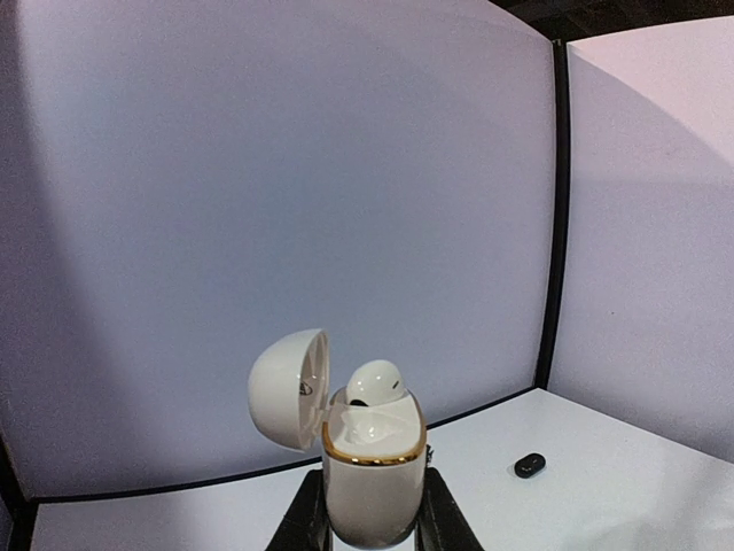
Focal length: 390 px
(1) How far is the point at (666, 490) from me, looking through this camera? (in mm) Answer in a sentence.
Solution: The point at (666, 490) has a depth from the camera of 458 millimetres.
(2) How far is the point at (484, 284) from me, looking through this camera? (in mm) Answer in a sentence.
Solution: The point at (484, 284) has a depth from the camera of 812 millimetres.
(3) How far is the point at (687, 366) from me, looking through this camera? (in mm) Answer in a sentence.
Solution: The point at (687, 366) has a depth from the camera of 634 millimetres.
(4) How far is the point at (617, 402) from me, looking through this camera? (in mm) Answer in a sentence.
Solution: The point at (617, 402) has a depth from the camera of 787 millimetres.
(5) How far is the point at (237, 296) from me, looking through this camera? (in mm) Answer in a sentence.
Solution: The point at (237, 296) has a depth from the camera of 558 millimetres.
